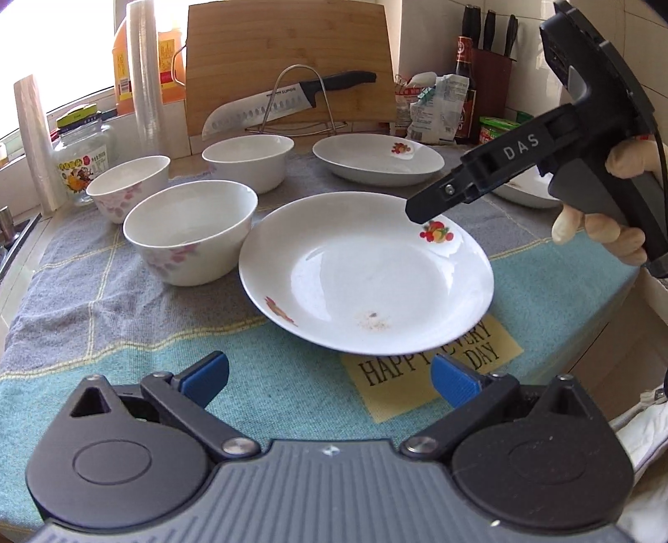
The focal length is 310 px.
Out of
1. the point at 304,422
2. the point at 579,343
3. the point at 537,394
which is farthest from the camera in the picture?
the point at 579,343

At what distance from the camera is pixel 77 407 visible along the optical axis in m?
0.062

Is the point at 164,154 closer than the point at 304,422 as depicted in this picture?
No

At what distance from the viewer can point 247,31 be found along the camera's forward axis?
1.209 feet

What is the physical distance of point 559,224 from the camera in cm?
16.4

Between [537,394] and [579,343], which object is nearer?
[537,394]

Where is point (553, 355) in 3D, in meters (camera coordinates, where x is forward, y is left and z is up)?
(0.180, -0.162, -0.054)

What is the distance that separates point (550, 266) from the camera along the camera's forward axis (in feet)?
0.856

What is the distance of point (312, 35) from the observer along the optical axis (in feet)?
1.308

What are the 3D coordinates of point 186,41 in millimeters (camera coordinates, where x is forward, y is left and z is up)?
(344, 229, 381)

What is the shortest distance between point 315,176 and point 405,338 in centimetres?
27.8

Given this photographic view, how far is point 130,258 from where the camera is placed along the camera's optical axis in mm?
251

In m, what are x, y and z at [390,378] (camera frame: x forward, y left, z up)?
(0.174, -0.035, -0.057)

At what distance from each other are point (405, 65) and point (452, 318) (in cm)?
60.2

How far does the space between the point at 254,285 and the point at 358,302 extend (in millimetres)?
71

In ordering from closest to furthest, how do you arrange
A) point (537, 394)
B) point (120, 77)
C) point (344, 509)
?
point (344, 509), point (537, 394), point (120, 77)

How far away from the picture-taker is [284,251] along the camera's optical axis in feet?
0.781

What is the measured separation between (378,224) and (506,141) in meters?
0.162

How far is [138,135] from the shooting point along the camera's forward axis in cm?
40.3

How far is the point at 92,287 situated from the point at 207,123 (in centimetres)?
30.8

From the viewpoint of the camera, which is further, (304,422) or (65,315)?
(65,315)

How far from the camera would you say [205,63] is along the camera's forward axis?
1.212 feet

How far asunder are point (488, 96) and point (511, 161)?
0.592 metres
